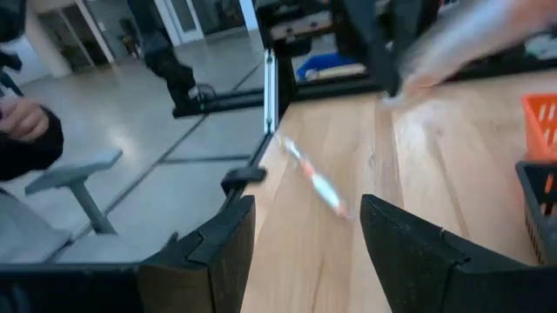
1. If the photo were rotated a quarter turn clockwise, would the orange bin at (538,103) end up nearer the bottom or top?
Bottom.
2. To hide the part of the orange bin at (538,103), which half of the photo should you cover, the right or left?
Right.
